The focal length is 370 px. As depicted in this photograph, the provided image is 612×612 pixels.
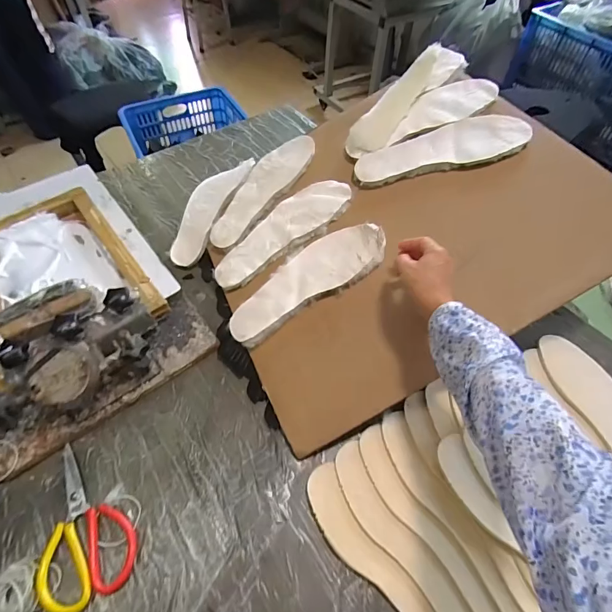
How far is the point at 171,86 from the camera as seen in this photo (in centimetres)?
240.9

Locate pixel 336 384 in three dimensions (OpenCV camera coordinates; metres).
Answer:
(0.044, 0.115, 0.547)

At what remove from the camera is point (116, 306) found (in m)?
0.534

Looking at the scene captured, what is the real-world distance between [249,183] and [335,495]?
1.818 ft

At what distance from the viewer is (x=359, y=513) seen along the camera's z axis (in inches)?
18.15

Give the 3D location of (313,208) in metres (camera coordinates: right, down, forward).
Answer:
(0.012, -0.168, 0.647)

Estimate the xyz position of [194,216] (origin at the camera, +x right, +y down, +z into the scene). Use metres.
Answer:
(-0.215, -0.173, 0.720)

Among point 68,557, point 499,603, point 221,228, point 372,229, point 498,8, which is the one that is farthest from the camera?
point 498,8

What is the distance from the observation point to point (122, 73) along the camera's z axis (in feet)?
7.126

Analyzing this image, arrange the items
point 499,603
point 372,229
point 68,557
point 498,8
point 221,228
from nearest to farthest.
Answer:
point 499,603, point 68,557, point 372,229, point 221,228, point 498,8

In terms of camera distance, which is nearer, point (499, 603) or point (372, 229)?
point (499, 603)

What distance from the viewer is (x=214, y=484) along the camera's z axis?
19.50 inches

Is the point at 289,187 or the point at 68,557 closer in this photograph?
the point at 68,557

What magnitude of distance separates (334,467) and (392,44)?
2588mm

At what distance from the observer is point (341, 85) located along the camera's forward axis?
2476 mm

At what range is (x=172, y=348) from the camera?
0.599 meters

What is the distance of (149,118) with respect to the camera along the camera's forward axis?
1.404m

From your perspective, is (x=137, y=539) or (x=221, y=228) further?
(x=221, y=228)

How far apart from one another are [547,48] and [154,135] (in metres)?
1.507

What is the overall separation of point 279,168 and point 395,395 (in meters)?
0.468

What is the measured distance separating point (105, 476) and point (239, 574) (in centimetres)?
21.8

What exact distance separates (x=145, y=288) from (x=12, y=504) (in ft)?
1.091

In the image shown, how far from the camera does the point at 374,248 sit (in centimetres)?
58.4
